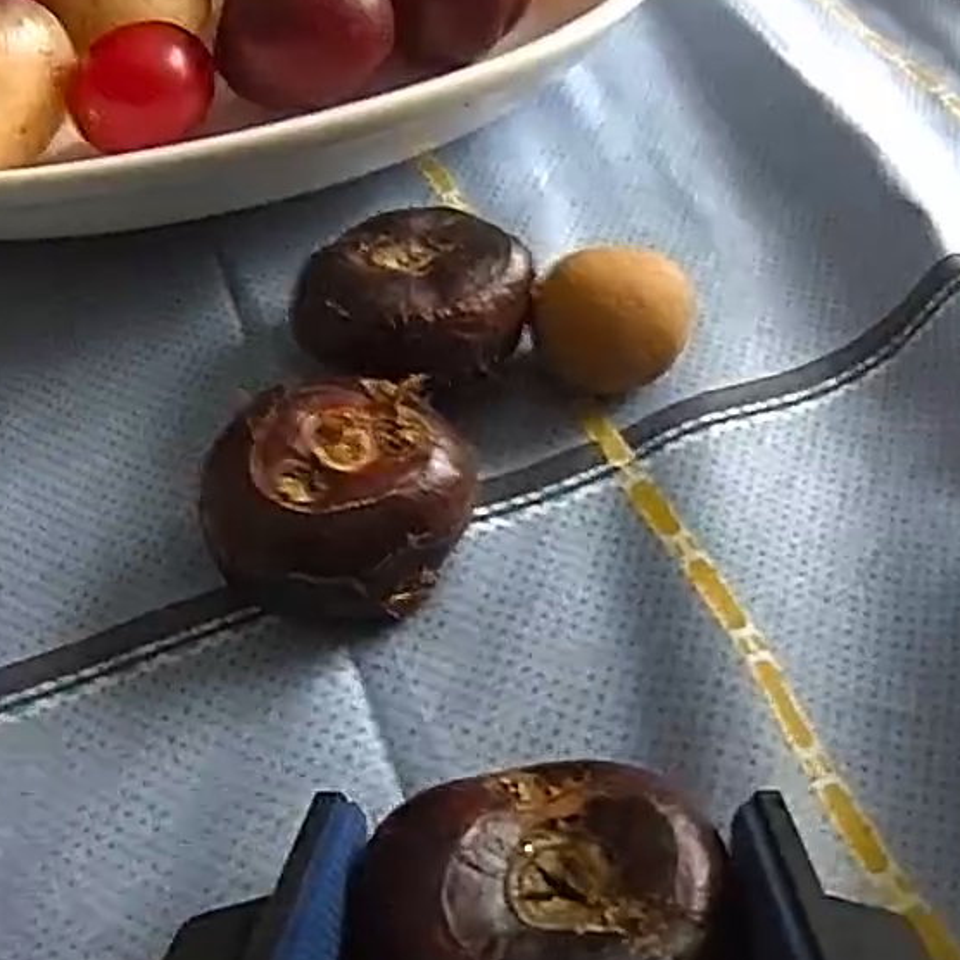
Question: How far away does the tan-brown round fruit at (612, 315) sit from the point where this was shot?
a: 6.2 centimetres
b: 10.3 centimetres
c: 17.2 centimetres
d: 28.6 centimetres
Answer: c

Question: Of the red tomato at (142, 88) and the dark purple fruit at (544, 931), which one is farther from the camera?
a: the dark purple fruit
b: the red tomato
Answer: b

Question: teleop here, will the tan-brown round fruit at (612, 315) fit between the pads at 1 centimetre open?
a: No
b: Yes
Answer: a

